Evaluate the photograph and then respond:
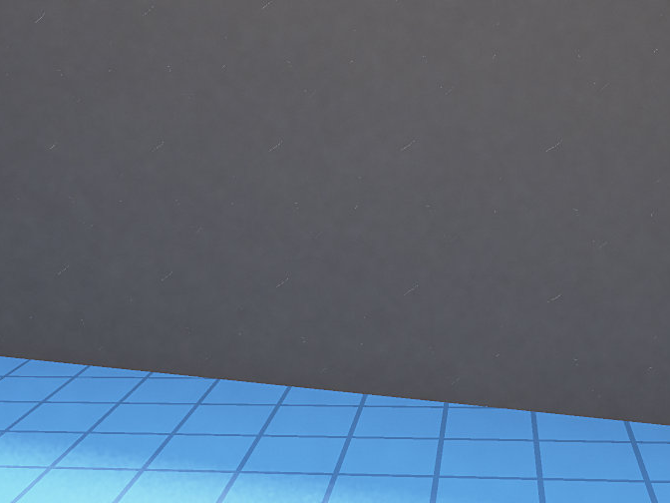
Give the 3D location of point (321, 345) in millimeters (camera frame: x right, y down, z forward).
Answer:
(-7, 47, 513)

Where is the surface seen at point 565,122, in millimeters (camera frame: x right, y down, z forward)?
(100, -56, 443)

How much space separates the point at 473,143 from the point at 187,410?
0.187 metres

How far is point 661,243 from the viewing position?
436mm

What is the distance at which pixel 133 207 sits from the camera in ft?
1.784

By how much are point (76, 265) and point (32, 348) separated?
0.062m

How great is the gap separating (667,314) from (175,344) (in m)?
0.255

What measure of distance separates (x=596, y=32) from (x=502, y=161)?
69 mm

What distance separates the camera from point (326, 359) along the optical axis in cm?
51.3

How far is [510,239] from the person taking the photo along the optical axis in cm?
46.3

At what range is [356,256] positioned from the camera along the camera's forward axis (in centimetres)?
49.6

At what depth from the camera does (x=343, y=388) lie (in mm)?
513

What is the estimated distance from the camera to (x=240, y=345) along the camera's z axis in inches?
20.97

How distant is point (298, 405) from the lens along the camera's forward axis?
496mm

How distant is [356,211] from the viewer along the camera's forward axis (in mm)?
491

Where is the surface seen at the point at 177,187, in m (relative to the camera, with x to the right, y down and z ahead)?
(-0.081, -0.033, 0.530)

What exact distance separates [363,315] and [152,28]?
0.181 metres
